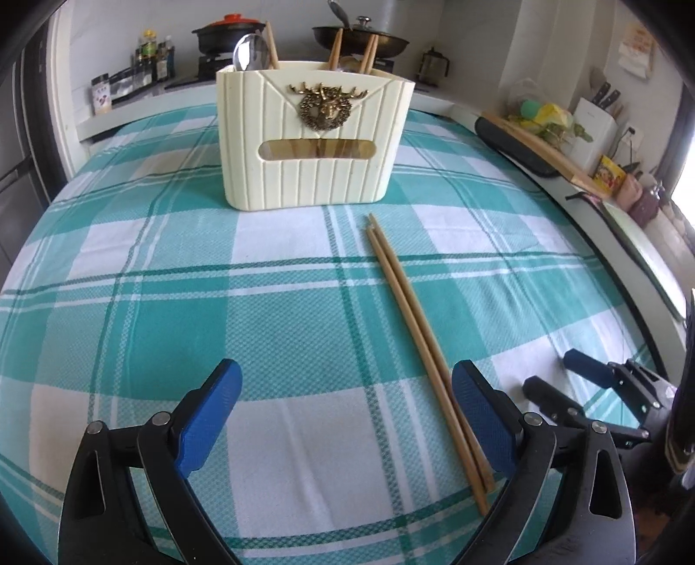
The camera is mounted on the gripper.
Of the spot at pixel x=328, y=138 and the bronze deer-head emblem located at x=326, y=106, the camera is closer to the bronze deer-head emblem located at x=326, y=106.
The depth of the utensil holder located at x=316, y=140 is 0.19 m.
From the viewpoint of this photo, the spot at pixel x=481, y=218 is 0.28 m away.
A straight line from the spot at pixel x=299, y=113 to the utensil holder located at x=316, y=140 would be 0.03 m long.
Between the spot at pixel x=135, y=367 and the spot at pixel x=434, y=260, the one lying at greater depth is the spot at pixel x=434, y=260.
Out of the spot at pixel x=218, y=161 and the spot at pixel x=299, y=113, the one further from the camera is the spot at pixel x=218, y=161.
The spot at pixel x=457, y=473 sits 0.11 m from the camera.
